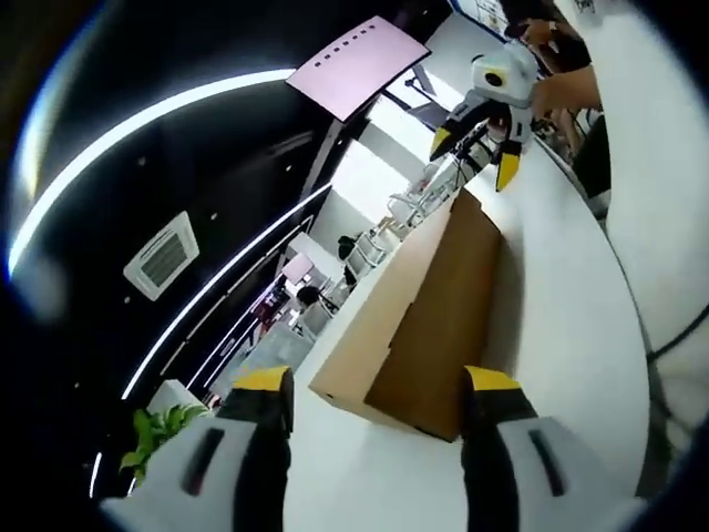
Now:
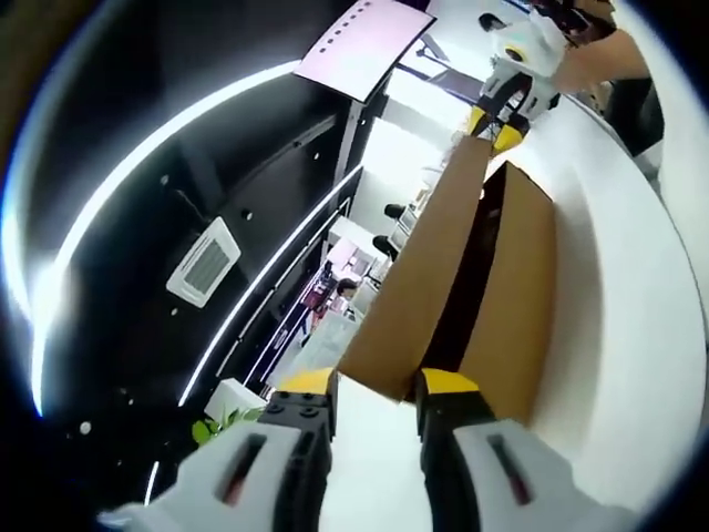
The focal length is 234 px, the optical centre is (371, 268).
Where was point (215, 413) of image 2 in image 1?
[156, 411]
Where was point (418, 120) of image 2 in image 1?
[393, 148]
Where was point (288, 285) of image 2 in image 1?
[240, 293]
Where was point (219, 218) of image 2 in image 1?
[185, 213]
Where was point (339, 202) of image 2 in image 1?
[302, 218]
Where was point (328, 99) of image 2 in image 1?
[310, 113]
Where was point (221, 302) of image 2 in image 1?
[173, 298]
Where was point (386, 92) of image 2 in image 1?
[367, 116]
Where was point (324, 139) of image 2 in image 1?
[298, 152]
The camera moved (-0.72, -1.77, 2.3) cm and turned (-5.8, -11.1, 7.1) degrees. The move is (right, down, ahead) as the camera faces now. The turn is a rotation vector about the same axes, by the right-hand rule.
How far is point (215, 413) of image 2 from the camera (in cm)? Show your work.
Match in image 1: (156, 411)
Lens distortion: too large to triangulate
Depth by eye ≈ 334.5 cm
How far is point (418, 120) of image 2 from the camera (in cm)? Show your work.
Match in image 1: (393, 148)
Lens distortion: too large to triangulate
Depth by eye ≈ 423.3 cm
